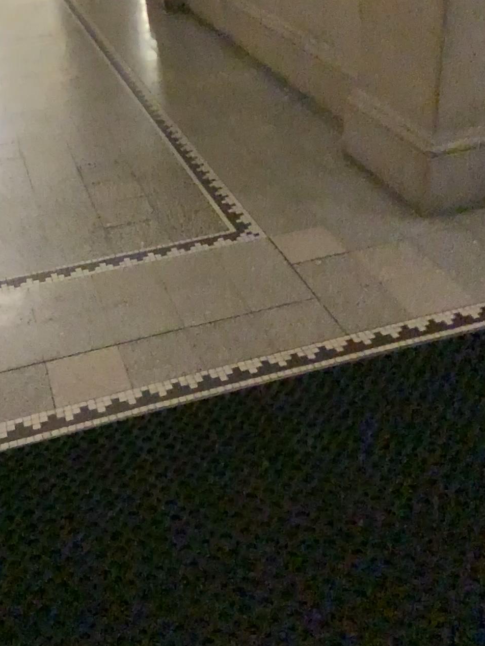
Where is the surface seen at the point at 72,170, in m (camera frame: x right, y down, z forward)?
(-0.68, -0.61, 3.18)

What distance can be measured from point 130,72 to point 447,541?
3.25m

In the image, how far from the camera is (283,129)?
135 inches

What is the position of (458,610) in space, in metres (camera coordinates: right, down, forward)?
(0.38, 0.51, 1.51)

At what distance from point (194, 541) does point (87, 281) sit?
107 cm

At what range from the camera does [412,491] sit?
1.74 metres

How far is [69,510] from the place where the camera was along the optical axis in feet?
5.68

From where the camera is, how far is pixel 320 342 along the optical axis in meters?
2.16

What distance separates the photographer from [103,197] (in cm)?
297

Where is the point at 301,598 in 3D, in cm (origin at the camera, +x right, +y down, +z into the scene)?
(11, 50, 154)

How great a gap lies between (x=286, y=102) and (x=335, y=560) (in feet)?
8.43

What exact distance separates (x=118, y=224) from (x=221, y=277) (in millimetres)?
534

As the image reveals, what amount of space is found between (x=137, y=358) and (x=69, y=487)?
0.46 m

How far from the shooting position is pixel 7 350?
7.23ft

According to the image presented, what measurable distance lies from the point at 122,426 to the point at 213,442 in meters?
0.23

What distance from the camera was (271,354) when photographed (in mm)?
2138

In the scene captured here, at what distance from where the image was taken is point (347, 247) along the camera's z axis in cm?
257

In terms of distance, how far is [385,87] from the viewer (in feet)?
9.24
